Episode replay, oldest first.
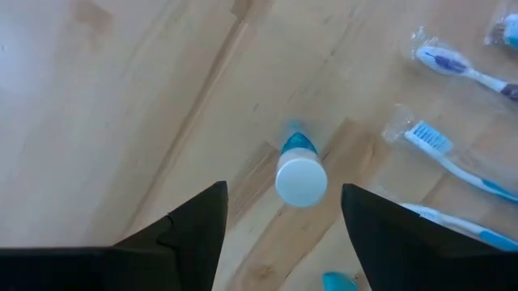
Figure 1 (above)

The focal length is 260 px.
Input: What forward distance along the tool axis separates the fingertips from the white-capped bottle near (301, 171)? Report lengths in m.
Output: 0.006
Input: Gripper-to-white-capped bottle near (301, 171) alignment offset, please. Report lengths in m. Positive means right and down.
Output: (+0.007, -0.007)
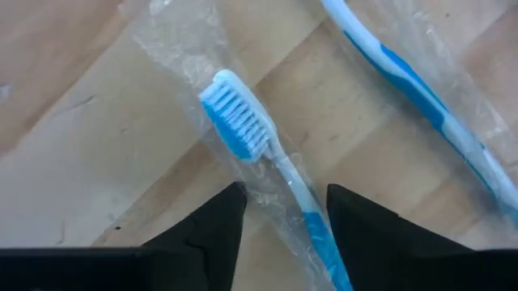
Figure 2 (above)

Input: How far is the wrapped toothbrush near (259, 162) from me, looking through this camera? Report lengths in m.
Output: 0.091
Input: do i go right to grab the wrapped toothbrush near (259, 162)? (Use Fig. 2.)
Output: no
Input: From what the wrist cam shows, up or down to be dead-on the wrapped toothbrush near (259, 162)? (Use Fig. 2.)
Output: up
